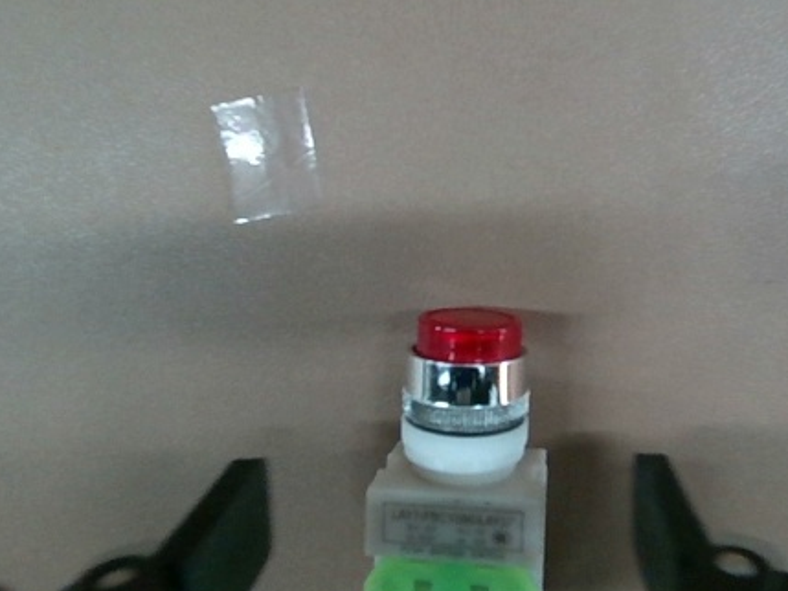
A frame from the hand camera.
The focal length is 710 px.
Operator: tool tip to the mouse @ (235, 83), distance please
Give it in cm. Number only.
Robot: mouse not found
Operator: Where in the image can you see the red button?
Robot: (458, 489)
